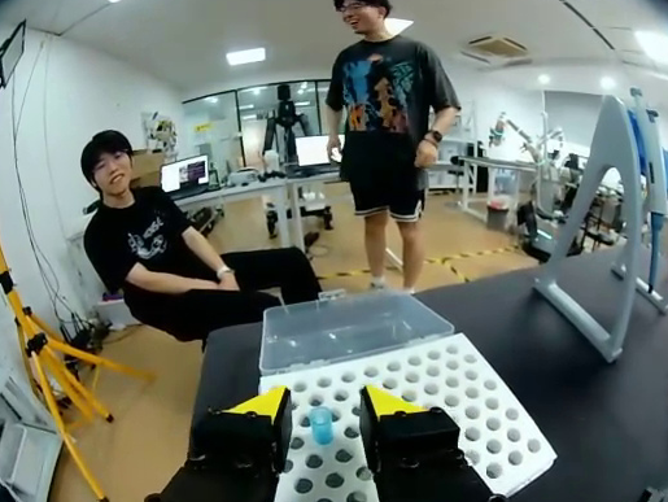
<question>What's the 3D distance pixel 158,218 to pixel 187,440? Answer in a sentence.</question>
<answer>I get 88.9cm.</answer>
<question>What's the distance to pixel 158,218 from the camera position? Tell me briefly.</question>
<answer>86.3cm.</answer>
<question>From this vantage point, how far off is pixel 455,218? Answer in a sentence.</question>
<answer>That's 316.4cm.</answer>
